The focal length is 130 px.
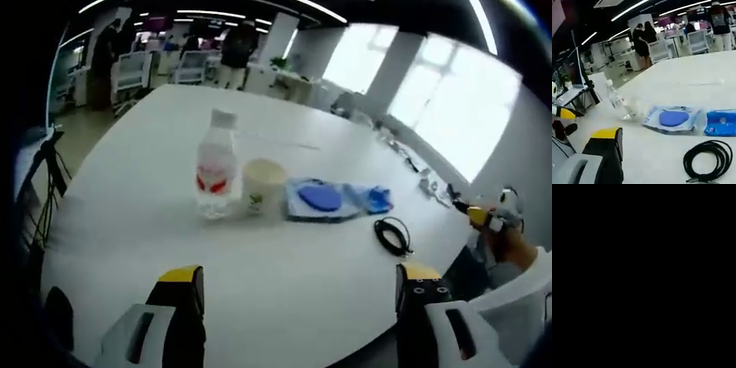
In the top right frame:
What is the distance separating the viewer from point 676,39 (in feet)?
12.059

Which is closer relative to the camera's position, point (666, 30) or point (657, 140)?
point (657, 140)

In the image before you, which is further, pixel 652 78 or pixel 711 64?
pixel 652 78

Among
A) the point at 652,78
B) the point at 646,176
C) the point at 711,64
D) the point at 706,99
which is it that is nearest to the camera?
the point at 646,176

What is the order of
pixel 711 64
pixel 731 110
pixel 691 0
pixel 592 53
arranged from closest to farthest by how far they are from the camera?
pixel 731 110 < pixel 711 64 < pixel 691 0 < pixel 592 53

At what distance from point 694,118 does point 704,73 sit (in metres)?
0.395

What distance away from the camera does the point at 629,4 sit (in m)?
4.096

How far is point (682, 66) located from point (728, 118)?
67.8 cm

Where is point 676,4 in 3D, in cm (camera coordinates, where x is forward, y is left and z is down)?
(466.9, -119.6, -388.3)

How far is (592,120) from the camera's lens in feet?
2.200

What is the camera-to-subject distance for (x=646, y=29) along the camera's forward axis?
3266 mm

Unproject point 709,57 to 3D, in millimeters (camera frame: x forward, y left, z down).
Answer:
(898, -512, -272)

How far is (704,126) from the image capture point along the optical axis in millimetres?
337

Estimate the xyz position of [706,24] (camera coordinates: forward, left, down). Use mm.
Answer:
(2877, -1624, -1861)

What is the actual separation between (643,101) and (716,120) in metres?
0.391

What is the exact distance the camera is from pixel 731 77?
19.71 inches

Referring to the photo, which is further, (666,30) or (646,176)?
(666,30)

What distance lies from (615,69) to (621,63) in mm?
454

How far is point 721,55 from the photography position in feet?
2.755

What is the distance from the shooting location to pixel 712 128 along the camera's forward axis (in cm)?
30.5

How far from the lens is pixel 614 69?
18.123 ft

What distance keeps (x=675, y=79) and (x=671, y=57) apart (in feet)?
8.145

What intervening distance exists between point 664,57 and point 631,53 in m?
1.781
